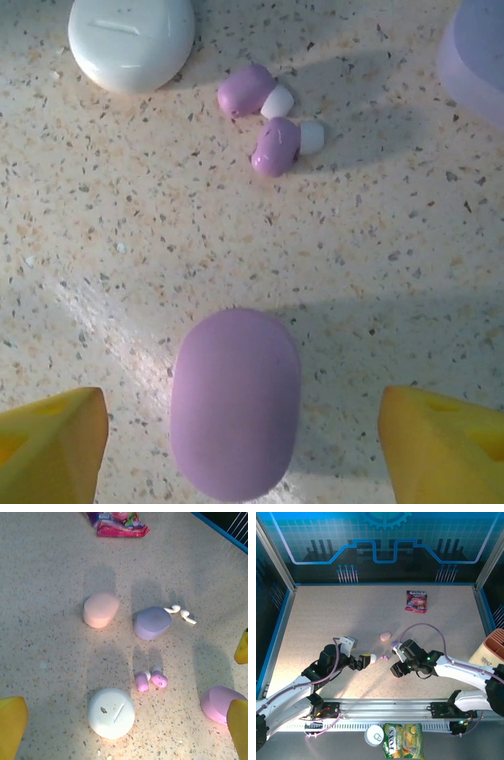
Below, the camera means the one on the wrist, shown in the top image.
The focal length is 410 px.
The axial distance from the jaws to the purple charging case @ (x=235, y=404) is 2.4cm.
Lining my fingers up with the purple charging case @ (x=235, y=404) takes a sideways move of 0.2cm to the left.
